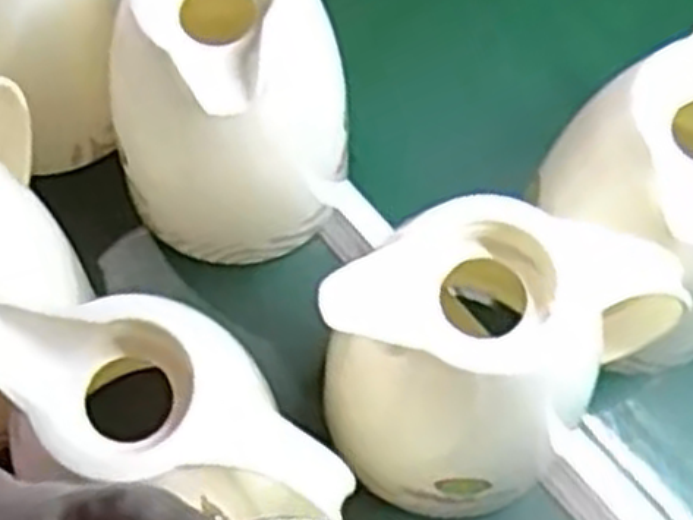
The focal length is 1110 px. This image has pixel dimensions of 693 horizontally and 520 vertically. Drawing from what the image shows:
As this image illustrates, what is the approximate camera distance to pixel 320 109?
668mm

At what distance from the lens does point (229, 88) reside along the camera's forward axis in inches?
21.90

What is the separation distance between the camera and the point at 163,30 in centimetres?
59.0

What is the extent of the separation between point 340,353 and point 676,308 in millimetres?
176

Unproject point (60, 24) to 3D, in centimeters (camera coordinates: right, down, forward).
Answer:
(-17.0, -14.0, 65.4)

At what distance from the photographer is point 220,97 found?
546 mm

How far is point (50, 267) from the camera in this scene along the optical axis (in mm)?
641

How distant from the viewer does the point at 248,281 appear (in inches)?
28.73

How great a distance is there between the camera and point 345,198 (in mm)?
746

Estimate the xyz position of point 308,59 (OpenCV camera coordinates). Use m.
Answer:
(-0.022, -0.113, 0.633)

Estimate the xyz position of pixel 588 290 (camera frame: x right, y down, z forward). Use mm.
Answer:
(111, 14, 525)

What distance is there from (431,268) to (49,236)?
24.2 cm

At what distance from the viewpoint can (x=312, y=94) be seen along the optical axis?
65.5cm

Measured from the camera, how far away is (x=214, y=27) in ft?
1.99
